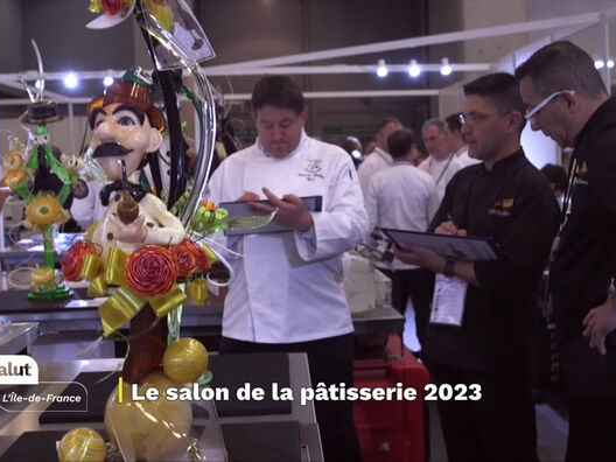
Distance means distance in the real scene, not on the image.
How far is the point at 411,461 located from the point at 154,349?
1.86 meters

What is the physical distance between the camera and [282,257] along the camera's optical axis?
224cm

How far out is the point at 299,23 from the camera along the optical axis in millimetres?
12575

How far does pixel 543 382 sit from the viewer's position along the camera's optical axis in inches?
153

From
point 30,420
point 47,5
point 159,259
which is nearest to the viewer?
point 159,259

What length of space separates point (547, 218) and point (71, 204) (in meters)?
3.20

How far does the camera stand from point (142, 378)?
1.05 m

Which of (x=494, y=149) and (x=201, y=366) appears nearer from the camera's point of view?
(x=201, y=366)

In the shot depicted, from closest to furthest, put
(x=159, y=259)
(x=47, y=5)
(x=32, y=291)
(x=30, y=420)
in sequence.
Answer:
1. (x=159, y=259)
2. (x=30, y=420)
3. (x=32, y=291)
4. (x=47, y=5)

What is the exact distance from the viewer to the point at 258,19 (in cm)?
1248

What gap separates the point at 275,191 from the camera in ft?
7.43

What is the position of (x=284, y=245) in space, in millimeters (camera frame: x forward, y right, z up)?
(2240, -67, -41)

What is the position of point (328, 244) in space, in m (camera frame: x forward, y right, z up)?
(2.15, 0.06, -0.04)

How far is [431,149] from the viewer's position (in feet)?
19.3

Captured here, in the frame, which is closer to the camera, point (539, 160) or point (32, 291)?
point (32, 291)

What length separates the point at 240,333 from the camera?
2.25 meters

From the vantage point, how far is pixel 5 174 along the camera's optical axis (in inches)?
111

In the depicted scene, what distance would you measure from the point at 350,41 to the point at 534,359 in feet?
35.9

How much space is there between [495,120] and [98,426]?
1410 mm

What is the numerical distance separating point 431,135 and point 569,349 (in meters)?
4.07

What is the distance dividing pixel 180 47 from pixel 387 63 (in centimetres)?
1134

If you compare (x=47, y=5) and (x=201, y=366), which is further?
(x=47, y=5)

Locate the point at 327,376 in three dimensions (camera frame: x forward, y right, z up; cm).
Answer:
(225, 6, -41)
